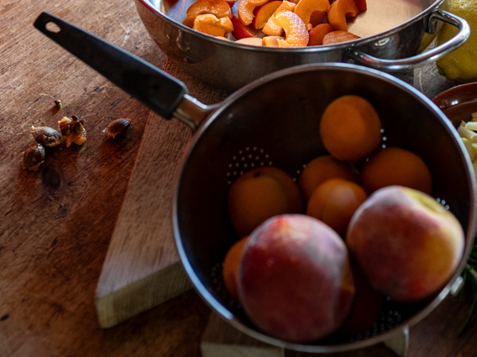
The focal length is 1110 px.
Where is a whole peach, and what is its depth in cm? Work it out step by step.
Pixel: (296, 279)
Opposite edges: (281, 215), (311, 341)
Apparent span = √((311 - 281)² + (341 - 215)²) = 130 px
Actual span ≈ 6.8 cm
Distance from the camera = focal length × actual span / apparent span = 1110 × 6.8 / 130 = 58.1 cm
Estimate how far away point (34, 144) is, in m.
0.794
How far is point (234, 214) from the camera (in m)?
0.659
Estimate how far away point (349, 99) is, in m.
0.671
